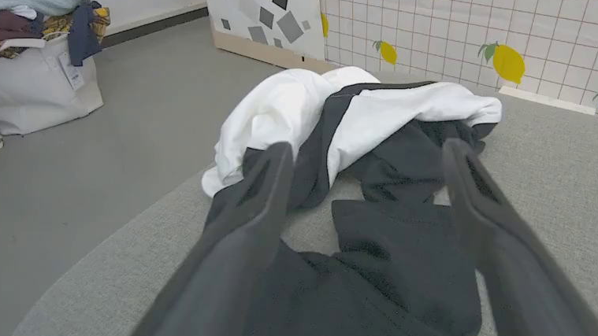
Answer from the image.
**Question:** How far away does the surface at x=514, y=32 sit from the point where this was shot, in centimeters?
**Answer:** Relative to the camera, the surface at x=514, y=32 sits at a depth of 83.4 centimeters.

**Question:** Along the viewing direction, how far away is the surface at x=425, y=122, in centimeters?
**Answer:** The distance from the camera to the surface at x=425, y=122 is 31.4 centimeters.

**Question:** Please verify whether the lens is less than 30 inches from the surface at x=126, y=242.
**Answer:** Yes.

